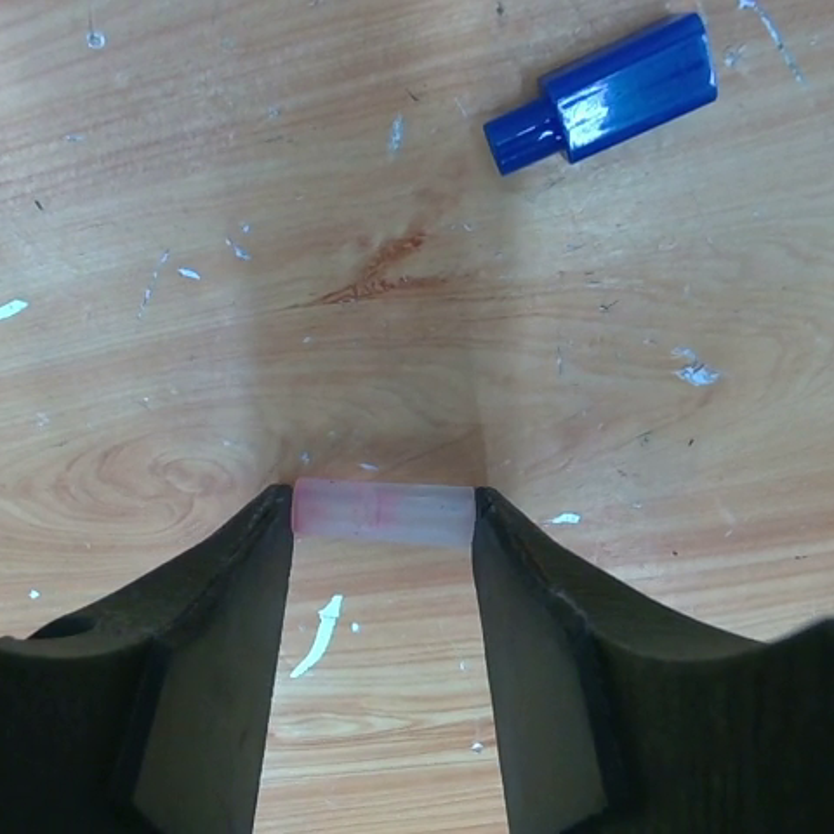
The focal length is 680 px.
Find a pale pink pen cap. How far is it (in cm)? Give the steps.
Location: (384, 515)
Edges: (381, 540), (385, 483)
Apparent size = √((385 - 381)² + (540 - 483)²) = 57 px
Real size ≈ 1.2 cm
Depth = focal length · real size / apparent size = 680 · 1.2 / 57 = 14.3 cm
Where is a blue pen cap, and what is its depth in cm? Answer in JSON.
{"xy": [602, 91], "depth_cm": 9.9}
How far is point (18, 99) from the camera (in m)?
0.113
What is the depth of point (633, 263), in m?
0.124
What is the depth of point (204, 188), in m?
0.119
